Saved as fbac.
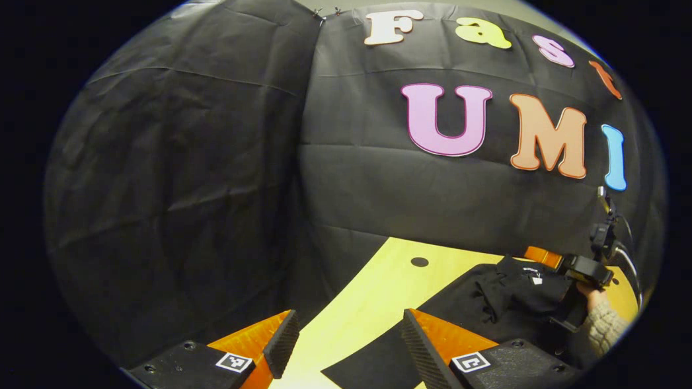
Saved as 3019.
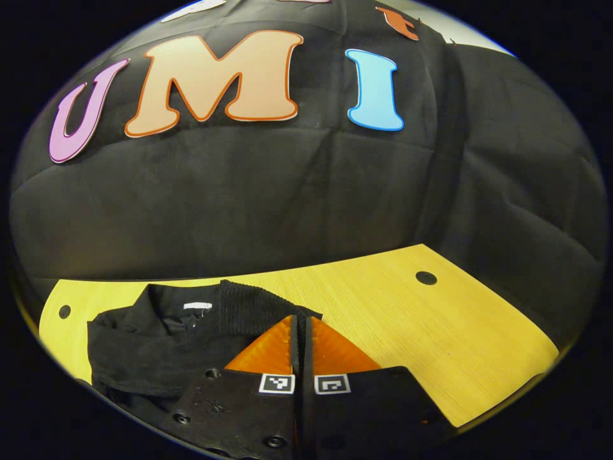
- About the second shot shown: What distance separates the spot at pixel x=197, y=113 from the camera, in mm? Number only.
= 264
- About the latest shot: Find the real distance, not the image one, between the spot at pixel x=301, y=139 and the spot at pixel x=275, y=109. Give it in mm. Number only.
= 82
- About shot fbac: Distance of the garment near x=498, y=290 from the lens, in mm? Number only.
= 322
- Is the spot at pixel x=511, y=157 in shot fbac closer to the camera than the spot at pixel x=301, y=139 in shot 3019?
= no
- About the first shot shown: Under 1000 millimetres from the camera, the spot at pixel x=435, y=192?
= yes
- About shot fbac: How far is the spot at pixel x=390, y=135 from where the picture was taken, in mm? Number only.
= 725
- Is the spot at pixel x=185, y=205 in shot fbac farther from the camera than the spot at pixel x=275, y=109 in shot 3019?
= yes
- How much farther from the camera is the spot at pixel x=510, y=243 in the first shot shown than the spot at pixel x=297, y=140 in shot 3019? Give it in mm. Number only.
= 218
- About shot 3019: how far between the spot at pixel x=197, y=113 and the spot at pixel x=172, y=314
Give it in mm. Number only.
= 395
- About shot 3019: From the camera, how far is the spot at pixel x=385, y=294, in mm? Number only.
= 357
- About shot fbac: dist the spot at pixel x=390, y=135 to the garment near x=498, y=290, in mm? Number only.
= 649
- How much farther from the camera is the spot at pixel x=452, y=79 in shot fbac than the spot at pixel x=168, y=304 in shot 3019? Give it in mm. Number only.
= 295
